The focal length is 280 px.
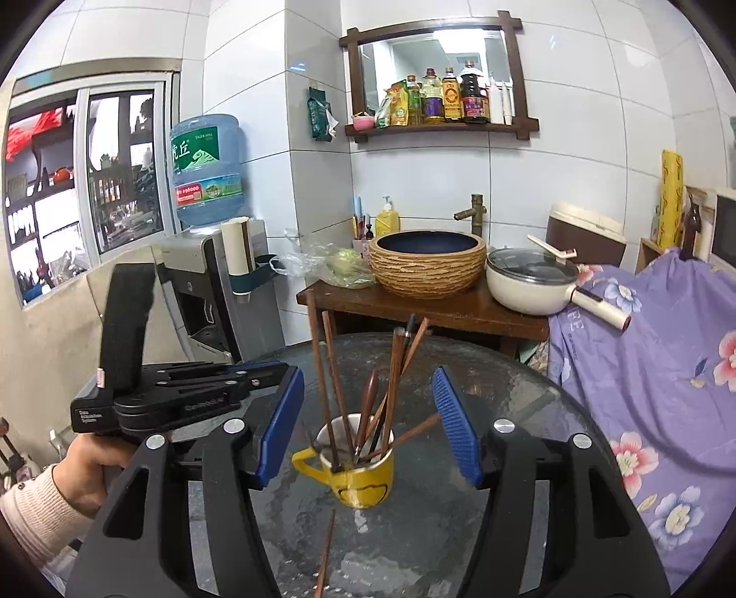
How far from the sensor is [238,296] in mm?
867

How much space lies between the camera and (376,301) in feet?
2.811

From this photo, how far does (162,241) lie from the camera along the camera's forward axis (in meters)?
0.874

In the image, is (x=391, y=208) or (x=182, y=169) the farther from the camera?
(x=391, y=208)

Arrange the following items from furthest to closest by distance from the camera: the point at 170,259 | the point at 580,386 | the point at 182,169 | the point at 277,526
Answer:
the point at 170,259
the point at 182,169
the point at 580,386
the point at 277,526

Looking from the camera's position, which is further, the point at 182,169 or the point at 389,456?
the point at 182,169

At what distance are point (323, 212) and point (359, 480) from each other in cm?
94.9

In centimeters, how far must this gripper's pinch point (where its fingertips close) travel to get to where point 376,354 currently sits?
48.9

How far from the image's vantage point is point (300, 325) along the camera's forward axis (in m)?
1.102

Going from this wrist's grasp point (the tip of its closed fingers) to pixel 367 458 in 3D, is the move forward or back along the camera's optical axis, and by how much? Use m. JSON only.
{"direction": "forward", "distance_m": 0.133}

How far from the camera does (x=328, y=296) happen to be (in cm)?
91.2

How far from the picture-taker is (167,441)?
61 mm

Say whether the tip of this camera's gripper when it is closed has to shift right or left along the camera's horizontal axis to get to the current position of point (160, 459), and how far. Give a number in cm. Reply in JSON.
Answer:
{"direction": "left", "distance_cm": 5.9}

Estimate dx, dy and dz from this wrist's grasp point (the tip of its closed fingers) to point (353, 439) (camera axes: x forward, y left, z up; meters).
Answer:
(0.174, 0.017, -0.132)

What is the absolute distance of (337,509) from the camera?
286 mm

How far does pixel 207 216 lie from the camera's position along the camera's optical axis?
0.818 m

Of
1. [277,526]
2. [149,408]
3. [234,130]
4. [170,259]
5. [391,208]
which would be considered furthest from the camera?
[391,208]

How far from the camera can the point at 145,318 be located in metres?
0.129

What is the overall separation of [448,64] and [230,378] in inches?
48.90

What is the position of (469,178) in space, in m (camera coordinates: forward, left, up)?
(0.986, -0.397, 0.461)

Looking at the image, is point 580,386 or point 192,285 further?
point 192,285

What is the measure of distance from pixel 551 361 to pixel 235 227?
963 mm

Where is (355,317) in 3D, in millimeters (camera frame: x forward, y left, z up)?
(1081, 46, -81)

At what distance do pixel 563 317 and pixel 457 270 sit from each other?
33.5 centimetres

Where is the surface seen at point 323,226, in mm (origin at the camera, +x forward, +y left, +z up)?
(1050, 167, 268)

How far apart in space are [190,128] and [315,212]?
0.555 meters

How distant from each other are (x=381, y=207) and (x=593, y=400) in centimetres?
106.8
